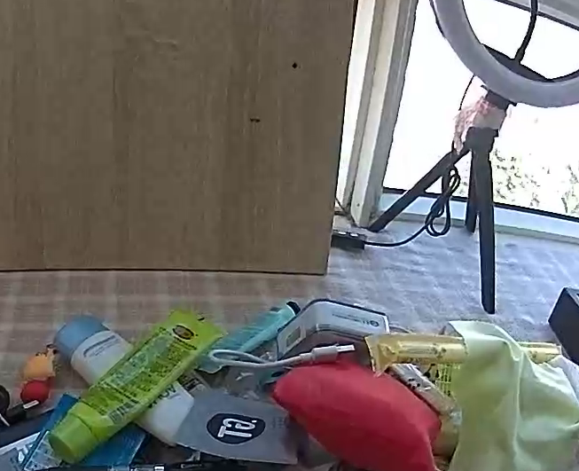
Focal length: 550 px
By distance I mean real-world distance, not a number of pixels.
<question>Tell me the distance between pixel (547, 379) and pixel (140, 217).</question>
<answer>380 mm.</answer>
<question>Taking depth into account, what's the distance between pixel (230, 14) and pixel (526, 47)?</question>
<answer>288 mm.</answer>
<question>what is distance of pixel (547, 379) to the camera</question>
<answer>359 mm.</answer>
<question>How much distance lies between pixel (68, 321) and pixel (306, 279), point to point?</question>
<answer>242 mm.</answer>
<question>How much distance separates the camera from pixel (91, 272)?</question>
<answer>510 mm.</answer>
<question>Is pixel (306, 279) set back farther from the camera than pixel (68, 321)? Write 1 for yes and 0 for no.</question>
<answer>1</answer>
